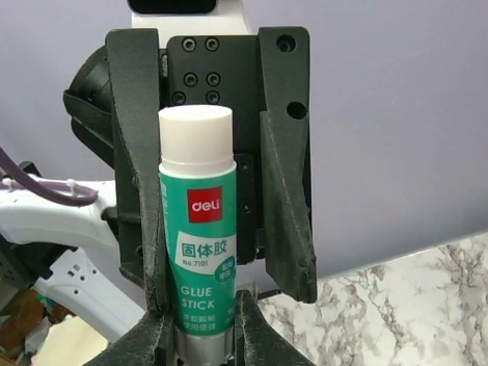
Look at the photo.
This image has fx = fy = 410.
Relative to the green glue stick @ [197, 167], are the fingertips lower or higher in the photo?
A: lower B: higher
A

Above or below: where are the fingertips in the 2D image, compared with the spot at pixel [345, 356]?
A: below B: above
B

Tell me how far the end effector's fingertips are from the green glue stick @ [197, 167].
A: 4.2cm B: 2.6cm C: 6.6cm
C

